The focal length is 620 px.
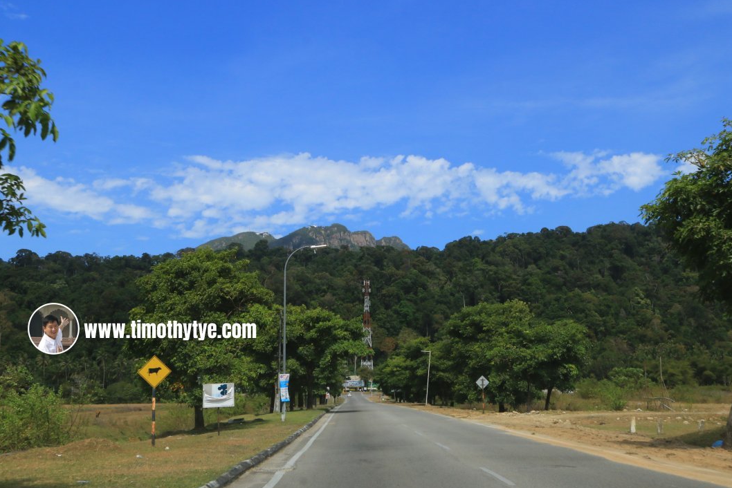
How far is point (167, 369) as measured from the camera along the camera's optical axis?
19775mm

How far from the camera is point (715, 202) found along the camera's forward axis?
1694cm

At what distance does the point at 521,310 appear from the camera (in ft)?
208

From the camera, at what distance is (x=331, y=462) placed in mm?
15266

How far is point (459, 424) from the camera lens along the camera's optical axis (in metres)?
33.3

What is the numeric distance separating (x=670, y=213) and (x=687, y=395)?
47047 millimetres

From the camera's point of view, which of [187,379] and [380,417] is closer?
[187,379]

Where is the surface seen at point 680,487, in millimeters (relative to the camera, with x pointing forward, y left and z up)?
(10565, -5316, -4124)

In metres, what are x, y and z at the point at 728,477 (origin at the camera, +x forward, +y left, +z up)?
(12.29, -7.14, -4.60)

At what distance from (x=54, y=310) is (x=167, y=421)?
16.6 meters

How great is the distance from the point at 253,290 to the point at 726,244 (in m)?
22.0

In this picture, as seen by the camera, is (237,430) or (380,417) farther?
(380,417)

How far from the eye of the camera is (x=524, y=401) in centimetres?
5689

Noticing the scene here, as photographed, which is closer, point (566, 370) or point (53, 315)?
point (53, 315)

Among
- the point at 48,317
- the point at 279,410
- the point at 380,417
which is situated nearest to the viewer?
the point at 48,317

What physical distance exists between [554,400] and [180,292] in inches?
1644

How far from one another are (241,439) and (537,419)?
22.8 m

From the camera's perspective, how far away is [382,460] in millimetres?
15278

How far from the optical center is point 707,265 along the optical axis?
1666cm

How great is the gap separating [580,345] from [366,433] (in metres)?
31.7

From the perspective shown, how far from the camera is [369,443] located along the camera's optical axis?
20.6 m

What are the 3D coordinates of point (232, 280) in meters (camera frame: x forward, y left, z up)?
(31.41, 6.68, -1.86)

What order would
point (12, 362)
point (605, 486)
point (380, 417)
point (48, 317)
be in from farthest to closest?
point (12, 362) → point (380, 417) → point (48, 317) → point (605, 486)
